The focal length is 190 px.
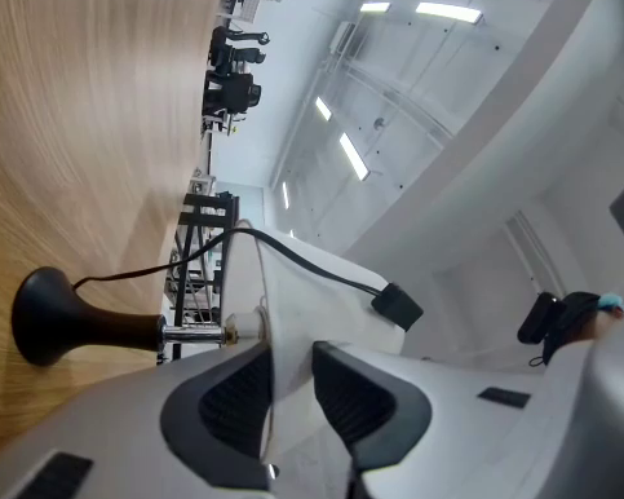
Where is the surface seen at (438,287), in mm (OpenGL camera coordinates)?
(1762, -521, -2517)

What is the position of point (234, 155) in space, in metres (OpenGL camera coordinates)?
(-2.562, 3.227, -5.892)

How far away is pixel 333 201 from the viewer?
4938 mm

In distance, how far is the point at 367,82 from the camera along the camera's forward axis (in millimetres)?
3471

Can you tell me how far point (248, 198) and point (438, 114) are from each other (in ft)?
18.739

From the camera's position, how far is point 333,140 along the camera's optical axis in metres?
4.898

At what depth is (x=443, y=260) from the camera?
2191mm

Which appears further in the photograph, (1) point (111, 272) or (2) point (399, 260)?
(2) point (399, 260)

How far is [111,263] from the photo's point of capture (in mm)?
243

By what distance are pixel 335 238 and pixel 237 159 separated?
14.309ft

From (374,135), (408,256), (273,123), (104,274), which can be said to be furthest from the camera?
(273,123)

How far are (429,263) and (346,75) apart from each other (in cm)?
504.5

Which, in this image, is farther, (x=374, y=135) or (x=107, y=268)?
(x=374, y=135)

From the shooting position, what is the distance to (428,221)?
1.505 metres

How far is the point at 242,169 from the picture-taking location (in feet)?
20.920

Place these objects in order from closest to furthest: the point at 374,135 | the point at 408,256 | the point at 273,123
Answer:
the point at 408,256 → the point at 374,135 → the point at 273,123

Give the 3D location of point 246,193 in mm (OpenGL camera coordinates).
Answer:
(-2257, 1978, -6359)

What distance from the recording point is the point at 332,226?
4997 mm

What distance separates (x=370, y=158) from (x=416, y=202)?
9.633 ft

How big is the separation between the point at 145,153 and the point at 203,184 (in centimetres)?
223.1

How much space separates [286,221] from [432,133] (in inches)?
186.31

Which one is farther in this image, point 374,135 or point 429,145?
point 374,135

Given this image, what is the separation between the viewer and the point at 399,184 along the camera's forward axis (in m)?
3.257
